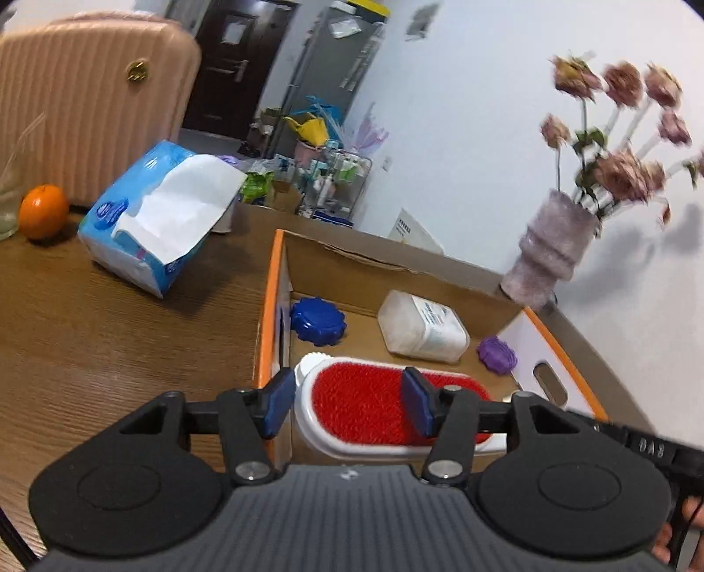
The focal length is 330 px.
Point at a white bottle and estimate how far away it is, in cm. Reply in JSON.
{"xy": [420, 328], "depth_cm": 30.1}
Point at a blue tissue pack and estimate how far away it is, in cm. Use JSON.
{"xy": [154, 220], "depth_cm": 23.2}
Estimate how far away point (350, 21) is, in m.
2.069
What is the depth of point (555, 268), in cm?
53.6
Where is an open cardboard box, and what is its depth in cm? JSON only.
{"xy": [275, 282], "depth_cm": 21.7}
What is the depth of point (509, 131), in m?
0.966
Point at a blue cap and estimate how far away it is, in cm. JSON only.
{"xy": [319, 319], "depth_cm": 29.0}
